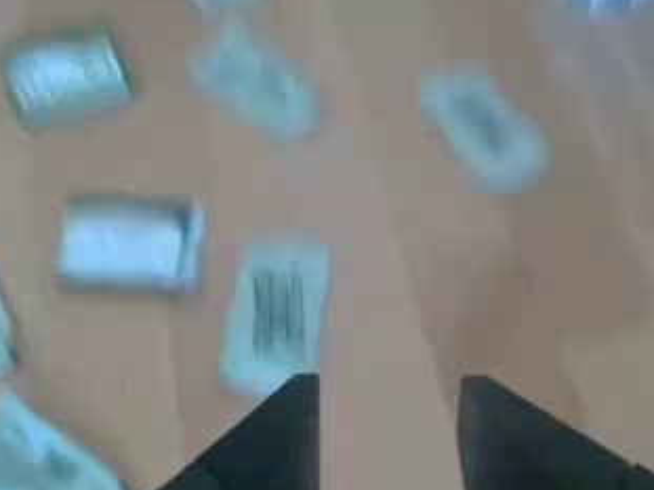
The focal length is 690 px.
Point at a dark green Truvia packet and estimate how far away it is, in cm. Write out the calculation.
Location: (64, 70)
Opposite edges: (9, 96), (121, 58)
Span in pixels = √((121 − 9)² + (96 − 58)²) = 118 px
True span ≈ 5.0 cm
Distance = focal length × true span / span in pixels = 690 × 5.0 / 118 = 29.2 cm
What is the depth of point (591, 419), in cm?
24.6
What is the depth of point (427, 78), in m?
0.311
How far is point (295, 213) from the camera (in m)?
0.275
